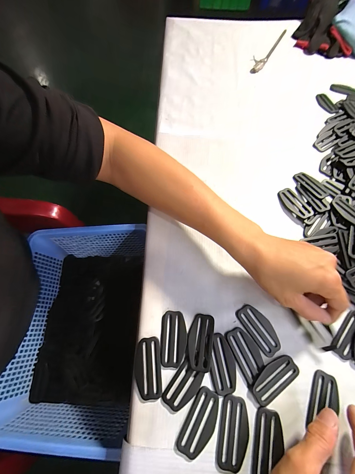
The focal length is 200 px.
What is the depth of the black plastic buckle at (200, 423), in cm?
21.1
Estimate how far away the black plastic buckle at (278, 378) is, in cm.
22.8
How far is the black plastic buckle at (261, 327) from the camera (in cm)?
24.9
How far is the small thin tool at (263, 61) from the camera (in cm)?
49.0
